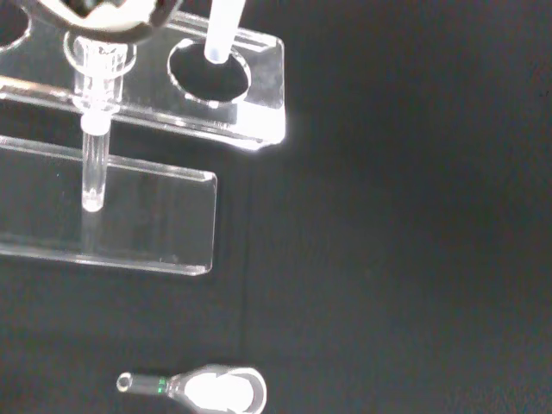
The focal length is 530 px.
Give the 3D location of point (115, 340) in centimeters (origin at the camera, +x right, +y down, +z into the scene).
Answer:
(-12.1, 9.8, 39.3)

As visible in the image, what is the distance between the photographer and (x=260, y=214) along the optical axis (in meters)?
0.483

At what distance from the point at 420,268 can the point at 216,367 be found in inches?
8.82

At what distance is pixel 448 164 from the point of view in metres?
0.591

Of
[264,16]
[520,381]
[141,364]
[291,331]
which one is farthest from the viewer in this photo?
[264,16]

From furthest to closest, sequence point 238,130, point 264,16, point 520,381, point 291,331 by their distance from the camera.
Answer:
point 264,16, point 520,381, point 291,331, point 238,130

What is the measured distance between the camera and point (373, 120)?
58.4cm

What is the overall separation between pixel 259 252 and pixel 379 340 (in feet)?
0.431

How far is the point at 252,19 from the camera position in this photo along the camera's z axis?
0.595m

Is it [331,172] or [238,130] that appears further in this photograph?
[331,172]

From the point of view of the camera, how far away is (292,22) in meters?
0.613

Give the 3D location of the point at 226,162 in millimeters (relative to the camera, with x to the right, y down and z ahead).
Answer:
(-49, -43, 496)

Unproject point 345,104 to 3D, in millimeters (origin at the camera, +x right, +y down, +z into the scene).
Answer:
(74, -114, 581)

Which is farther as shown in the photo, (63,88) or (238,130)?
(238,130)

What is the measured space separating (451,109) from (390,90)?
82mm

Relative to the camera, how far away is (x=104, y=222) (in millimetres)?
431

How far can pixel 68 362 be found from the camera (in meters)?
0.377

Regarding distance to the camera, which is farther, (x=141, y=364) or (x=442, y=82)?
(x=442, y=82)

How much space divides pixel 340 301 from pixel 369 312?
29 millimetres

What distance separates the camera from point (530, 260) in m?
0.565

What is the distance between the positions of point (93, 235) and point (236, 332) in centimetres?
13.8

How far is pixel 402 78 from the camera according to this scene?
631 mm

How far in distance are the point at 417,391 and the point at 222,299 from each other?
18.6 cm
